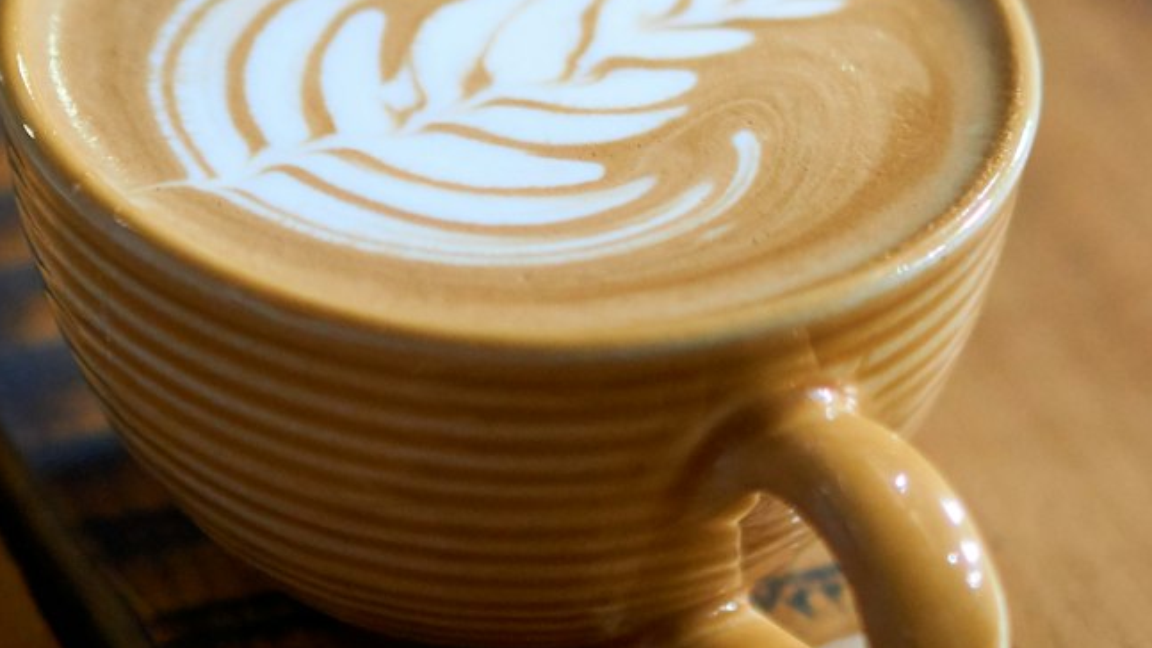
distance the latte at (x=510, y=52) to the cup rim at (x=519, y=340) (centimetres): 5.9
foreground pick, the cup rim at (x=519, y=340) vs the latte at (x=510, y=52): cup rim
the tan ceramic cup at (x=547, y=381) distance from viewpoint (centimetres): 34.9
